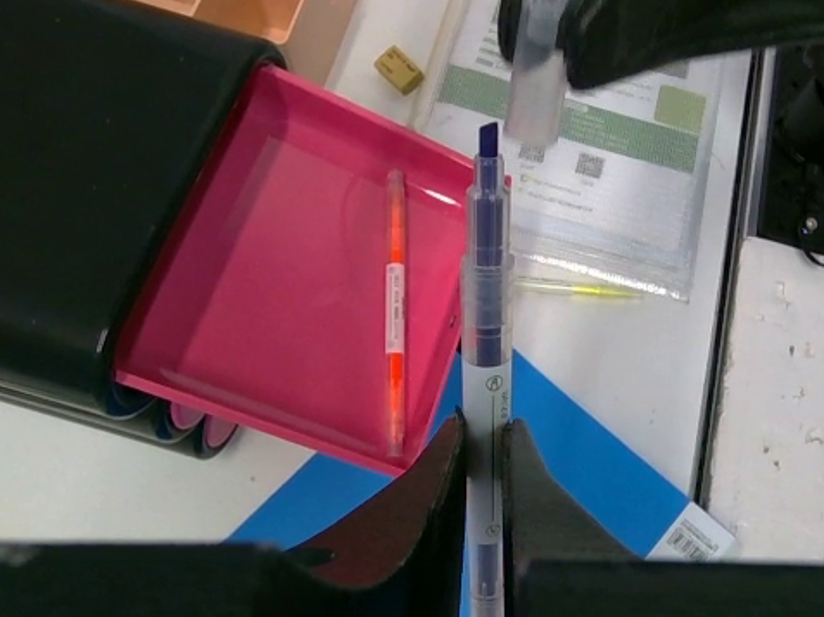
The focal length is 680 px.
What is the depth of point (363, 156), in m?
0.366
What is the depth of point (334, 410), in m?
0.333
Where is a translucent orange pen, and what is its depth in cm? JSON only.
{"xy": [396, 185], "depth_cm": 36.8}
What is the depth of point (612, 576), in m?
0.033
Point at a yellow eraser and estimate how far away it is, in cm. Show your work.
Location: (396, 68)
Endpoints: (383, 54), (416, 87)
Apparent size = √((416 − 383)² + (87 − 54)²) = 47 px
Real size ≈ 3.7 cm
Distance from the camera = focal length × real size / apparent size = 680 × 3.7 / 47 = 53.5 cm
